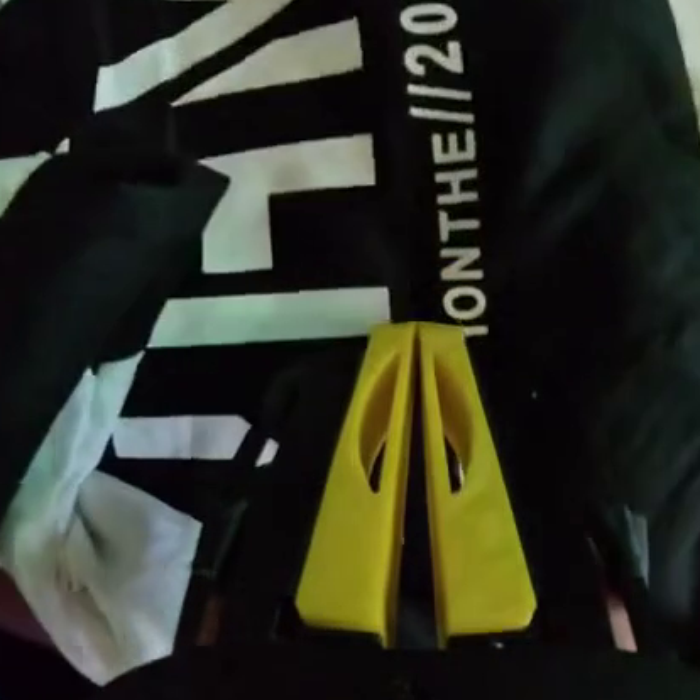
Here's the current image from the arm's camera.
<question>Which is nearer in depth, the surface at 645,678 or the surface at 585,276?</question>
<answer>The surface at 645,678</answer>
<question>between the surface at 166,7 and the surface at 629,687 which is further from camera</question>
<answer>The surface at 166,7</answer>
<question>Does the black hoodie at pixel 543,68 fall at a range of less than 10 centimetres from the camera?</question>
<answer>No</answer>
<question>depth of the surface at 256,594</question>
<answer>6.6 centimetres</answer>
<question>What's the camera depth reading for the surface at 553,592?</question>
<answer>6.1 centimetres</answer>
<question>From this vantage point, how far off is the surface at 467,552?</question>
<answer>6.9 centimetres</answer>
